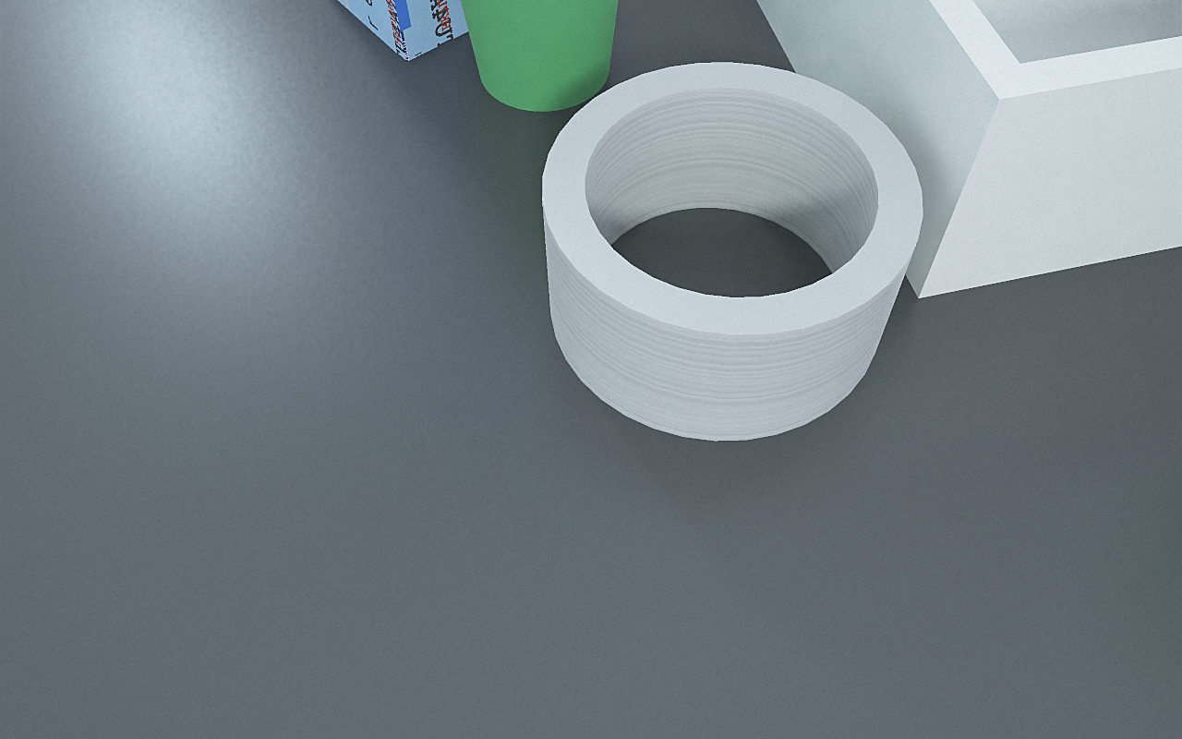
Checking: how far is pixel x=641, y=175 from my camera right now?
Around 300 millimetres.
What is the true 3D distance from pixel x=954, y=278 to pixel x=641, y=175?
Around 97 millimetres.
Between pixel x=954, y=278 and pixel x=846, y=291, what's closest to the camera?
Pixel x=846, y=291.
Pixel x=276, y=106 closer than pixel x=813, y=401?
No.
Is pixel x=592, y=370 out past 600 millimetres from the camera?
No.
Find the distance between pixel x=940, y=244 and the camera.
Around 279 millimetres.
Distance of pixel x=276, y=106 relative to pixel x=940, y=244?
Around 228 millimetres.
